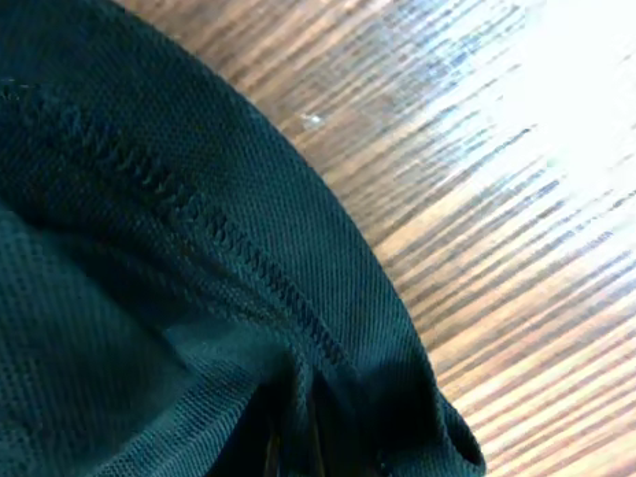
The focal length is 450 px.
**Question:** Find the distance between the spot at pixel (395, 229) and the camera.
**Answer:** Its depth is about 8.3 cm.

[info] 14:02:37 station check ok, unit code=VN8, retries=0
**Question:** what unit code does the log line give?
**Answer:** the unit code in the log is VN8.

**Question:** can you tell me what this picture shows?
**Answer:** it's a close-up of a dark blue-green cloth with a stitched hem lying on a brown wood-grain surface, with bright glare at the upper right.

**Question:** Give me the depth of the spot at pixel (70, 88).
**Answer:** Roughly 6.3 cm from the viewpoint.

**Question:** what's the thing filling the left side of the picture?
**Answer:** a dark teal piece of fabric

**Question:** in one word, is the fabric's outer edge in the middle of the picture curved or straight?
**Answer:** curved

